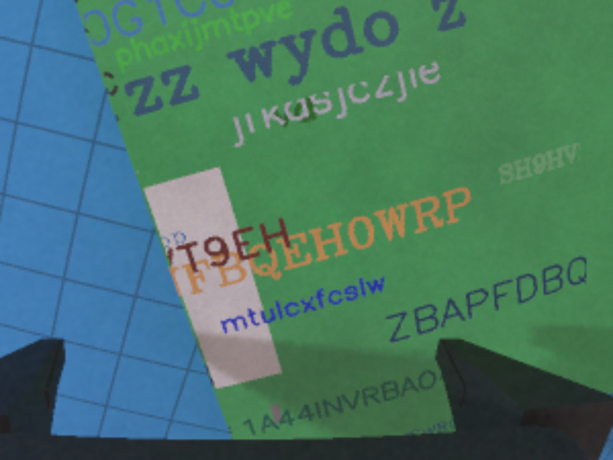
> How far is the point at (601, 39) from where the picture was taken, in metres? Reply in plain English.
Looks like 0.18 m.
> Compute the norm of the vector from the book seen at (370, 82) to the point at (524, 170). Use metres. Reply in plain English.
I get 0.05 m.
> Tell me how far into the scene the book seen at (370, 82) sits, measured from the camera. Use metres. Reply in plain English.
Maybe 0.18 m.
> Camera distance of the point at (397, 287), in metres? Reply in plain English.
I'd estimate 0.20 m.
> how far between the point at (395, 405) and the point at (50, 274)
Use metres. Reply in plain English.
About 0.12 m, straight-line.
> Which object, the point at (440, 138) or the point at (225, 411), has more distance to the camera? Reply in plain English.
The more distant is the point at (225, 411).
